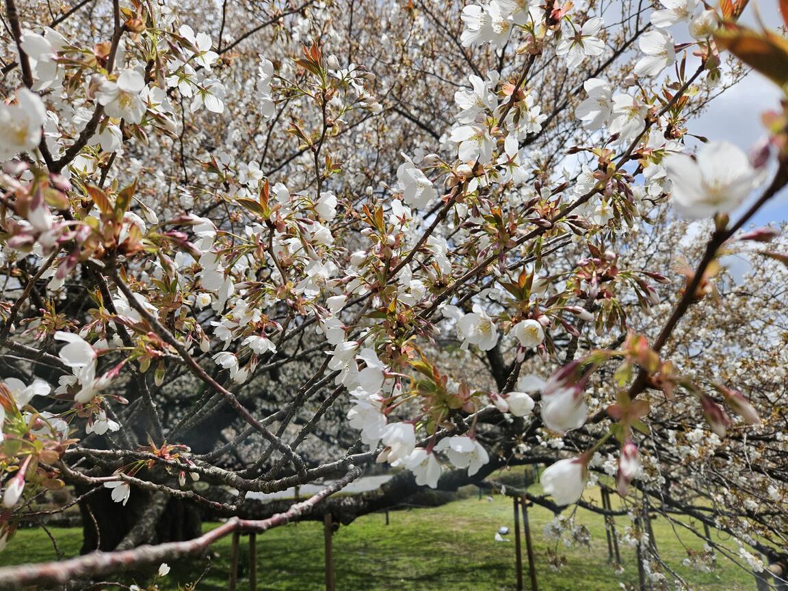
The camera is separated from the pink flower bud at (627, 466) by 205 millimetres.
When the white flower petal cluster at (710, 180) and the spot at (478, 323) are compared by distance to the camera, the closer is the white flower petal cluster at (710, 180).
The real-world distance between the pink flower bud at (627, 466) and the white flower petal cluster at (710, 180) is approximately 112 millimetres.
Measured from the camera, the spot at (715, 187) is 190 millimetres away.
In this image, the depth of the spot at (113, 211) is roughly 235 millimetres.
